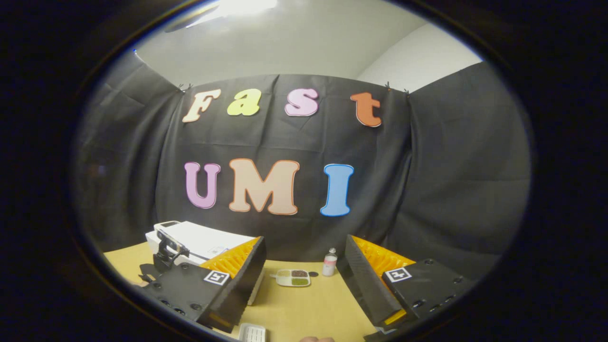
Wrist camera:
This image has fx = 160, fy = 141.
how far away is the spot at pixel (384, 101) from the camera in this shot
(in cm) Approximately 81.9 centimeters.
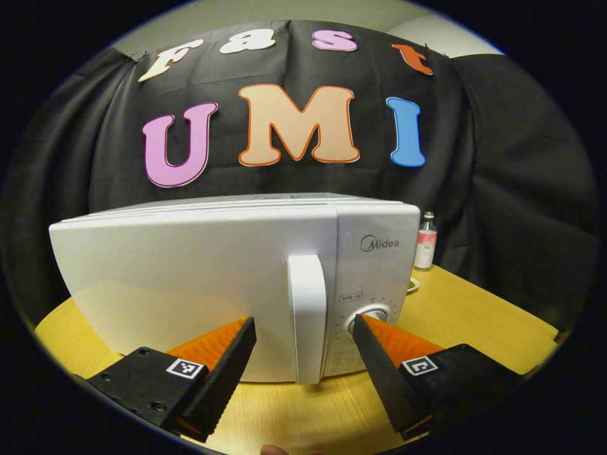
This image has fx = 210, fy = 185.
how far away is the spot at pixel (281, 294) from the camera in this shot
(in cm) Approximately 13.8 centimeters.
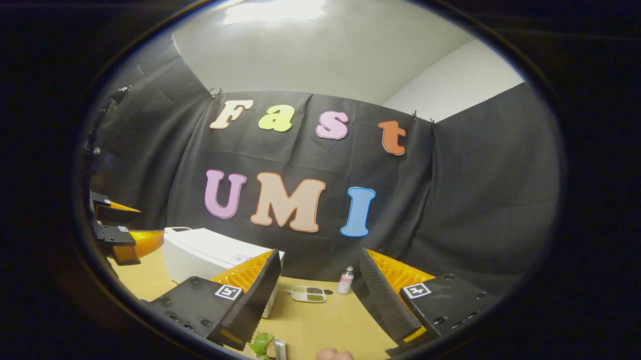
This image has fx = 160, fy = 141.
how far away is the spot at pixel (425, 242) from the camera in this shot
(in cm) Approximately 73.7 centimeters.
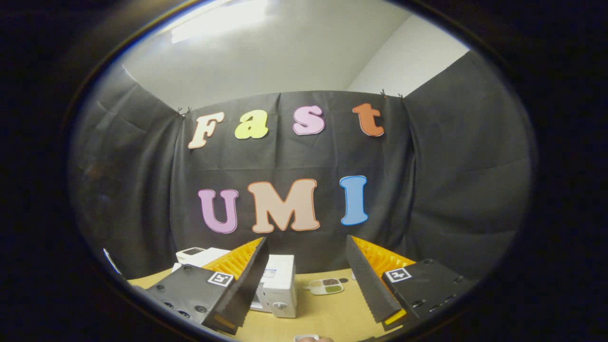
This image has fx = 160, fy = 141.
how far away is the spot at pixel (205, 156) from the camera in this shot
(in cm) Approximately 81.5 centimeters.
